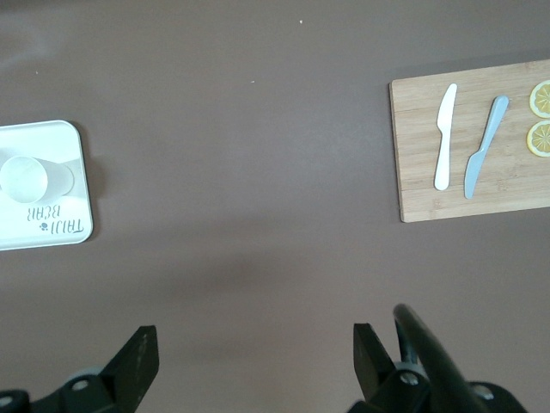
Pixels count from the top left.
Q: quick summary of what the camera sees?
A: A grey surface with a white tray holding a white cup-like item on the left, a wooden board with two knives and lemon slices on the right, and black gripper parts at the bottom.
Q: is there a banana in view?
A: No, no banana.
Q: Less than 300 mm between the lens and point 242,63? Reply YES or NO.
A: NO
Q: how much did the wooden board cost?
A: Can't tell the price of the board from a photo.
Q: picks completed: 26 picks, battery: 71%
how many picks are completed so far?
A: 26 picks
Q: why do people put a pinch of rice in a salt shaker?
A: The rice soaks up moisture so the salt doesn't clump.
